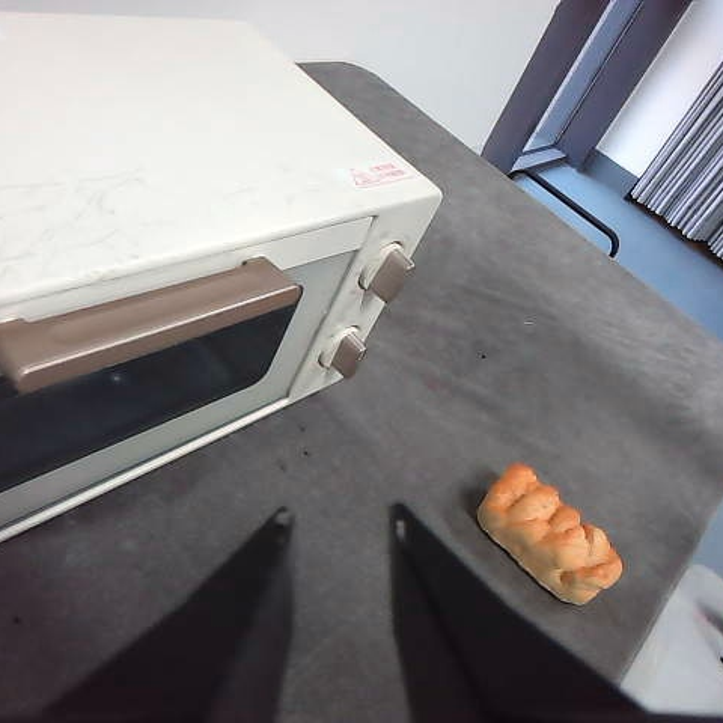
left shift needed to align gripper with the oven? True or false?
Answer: true
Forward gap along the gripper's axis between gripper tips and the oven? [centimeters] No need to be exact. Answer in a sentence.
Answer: The approach depth from the fingertips to the oven is about 19 cm.
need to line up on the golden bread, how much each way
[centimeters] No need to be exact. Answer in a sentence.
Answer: The gripper is lined up with the golden bread once it moves 14 cm right and 21 cm down.
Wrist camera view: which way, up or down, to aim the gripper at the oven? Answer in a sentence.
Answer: To line up on the oven, the camera view shows the gripper should go up.
